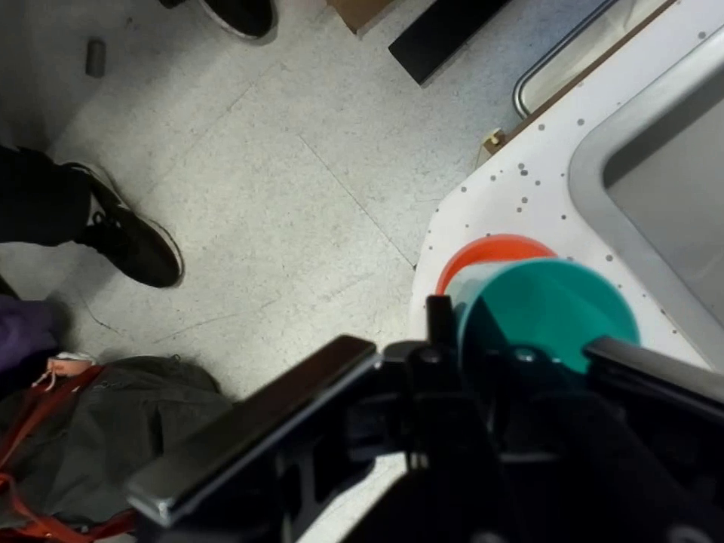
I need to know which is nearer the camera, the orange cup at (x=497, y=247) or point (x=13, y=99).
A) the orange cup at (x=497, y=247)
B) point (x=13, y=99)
A) the orange cup at (x=497, y=247)
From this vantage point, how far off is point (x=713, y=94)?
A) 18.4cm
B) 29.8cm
B) 29.8cm
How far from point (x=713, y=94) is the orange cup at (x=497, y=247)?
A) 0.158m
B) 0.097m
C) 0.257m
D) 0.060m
A) 0.158m
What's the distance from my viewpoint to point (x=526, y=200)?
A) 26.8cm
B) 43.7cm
A) 26.8cm
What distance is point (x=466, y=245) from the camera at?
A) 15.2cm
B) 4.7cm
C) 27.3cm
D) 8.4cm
C) 27.3cm
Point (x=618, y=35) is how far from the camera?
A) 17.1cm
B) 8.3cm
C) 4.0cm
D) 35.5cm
D) 35.5cm
